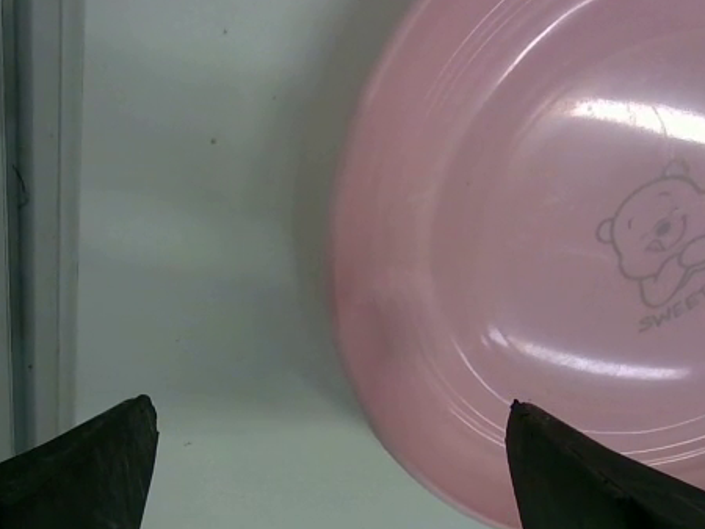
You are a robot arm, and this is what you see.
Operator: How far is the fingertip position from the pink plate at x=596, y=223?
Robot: ~9.3 centimeters
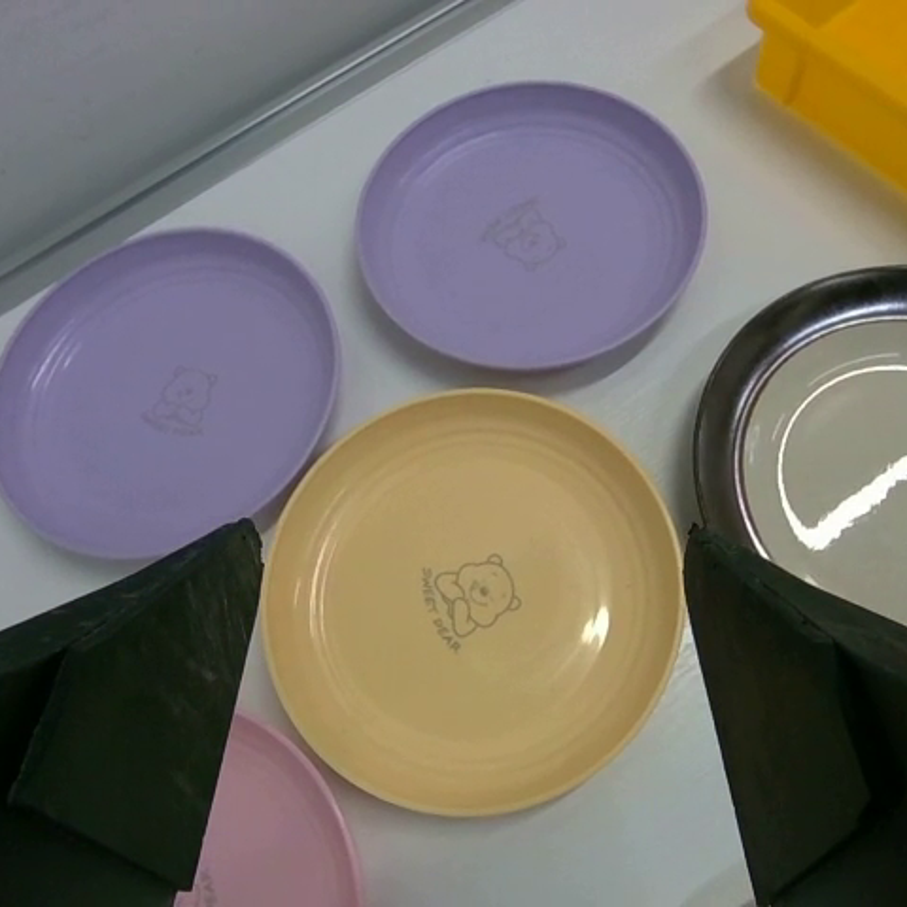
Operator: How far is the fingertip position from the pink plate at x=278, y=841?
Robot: ~25.8 centimeters
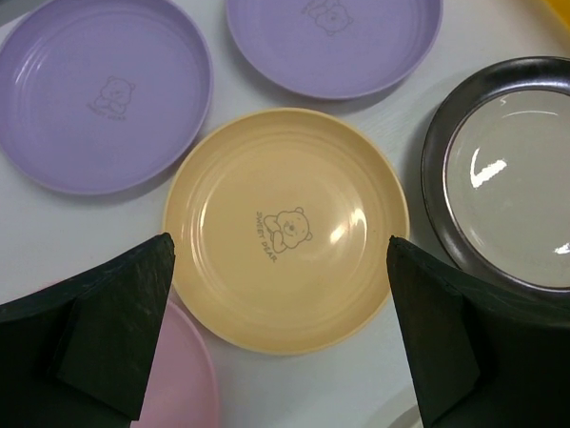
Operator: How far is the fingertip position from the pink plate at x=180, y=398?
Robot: ~21.9 centimeters
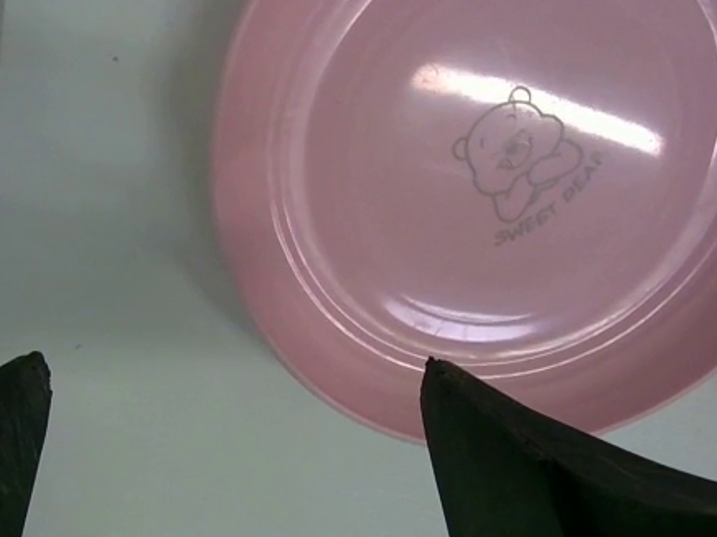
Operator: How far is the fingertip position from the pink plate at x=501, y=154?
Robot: ~12.1 centimeters
